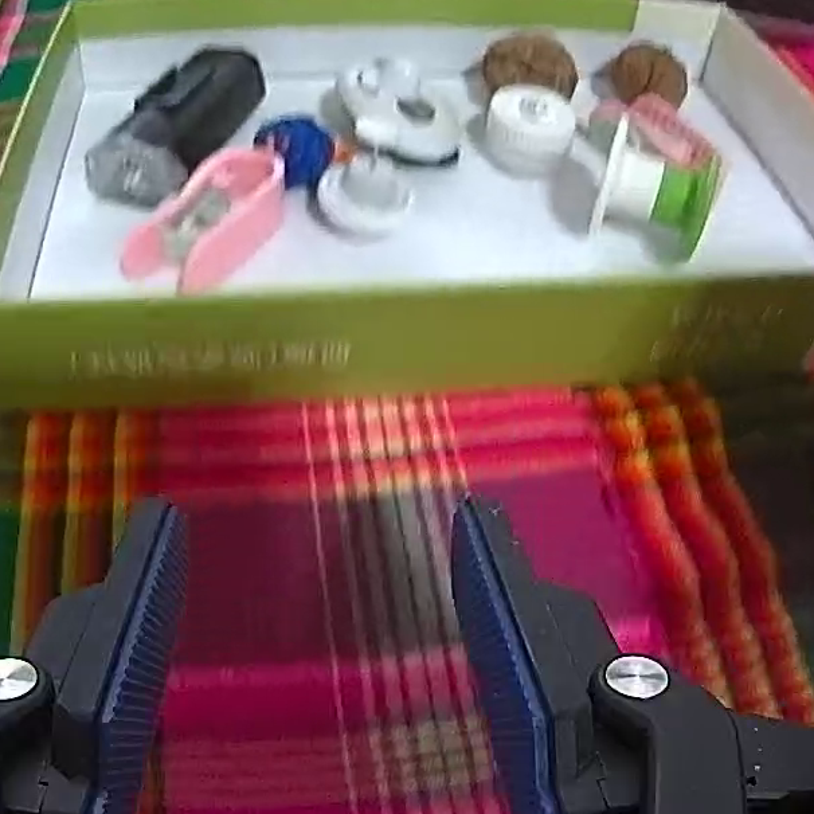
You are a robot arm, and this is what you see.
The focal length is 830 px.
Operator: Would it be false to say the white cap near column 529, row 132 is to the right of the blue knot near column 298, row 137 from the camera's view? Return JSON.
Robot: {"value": "no"}
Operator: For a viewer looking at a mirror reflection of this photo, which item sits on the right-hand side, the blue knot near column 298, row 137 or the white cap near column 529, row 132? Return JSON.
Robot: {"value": "the blue knot"}
